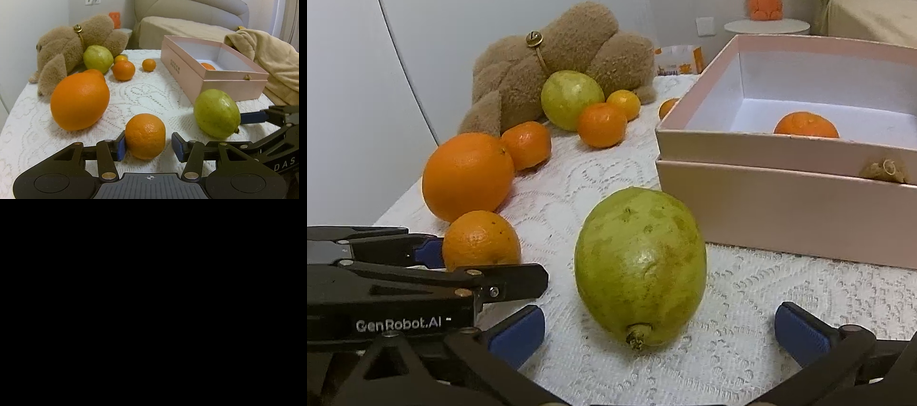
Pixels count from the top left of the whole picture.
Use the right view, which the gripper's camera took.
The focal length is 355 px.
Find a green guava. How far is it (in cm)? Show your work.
Location: (640, 265)
Endpoints: (598, 324), (684, 204)
Span in pixels = sqrt((684 - 598)**2 + (324 - 204)**2) = 148 px
Real span ~ 5.6 cm
Depth = focal length * real span / span in pixels = 355 * 5.6 / 148 = 13.4 cm
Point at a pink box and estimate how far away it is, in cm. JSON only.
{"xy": [845, 209], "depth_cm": 14.2}
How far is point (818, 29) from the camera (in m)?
1.139
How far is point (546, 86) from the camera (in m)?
0.317
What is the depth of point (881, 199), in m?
0.131
